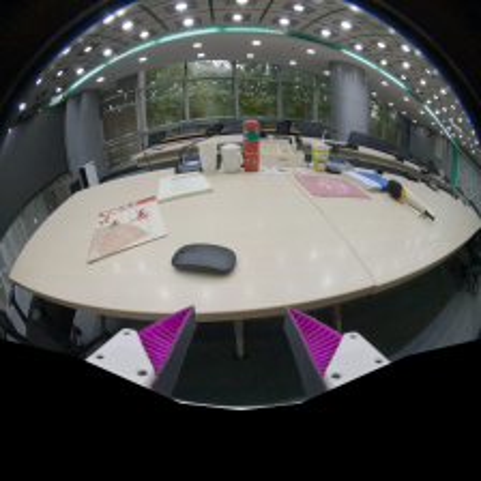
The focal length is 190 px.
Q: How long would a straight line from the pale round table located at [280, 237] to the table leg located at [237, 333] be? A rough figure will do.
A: ~25 inches
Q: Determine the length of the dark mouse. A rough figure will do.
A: About 4 inches, I think.
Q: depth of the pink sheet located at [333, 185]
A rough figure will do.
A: It's about 25 inches away.
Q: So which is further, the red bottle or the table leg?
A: The table leg is farther.
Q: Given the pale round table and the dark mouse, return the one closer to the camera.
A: The dark mouse is in front.
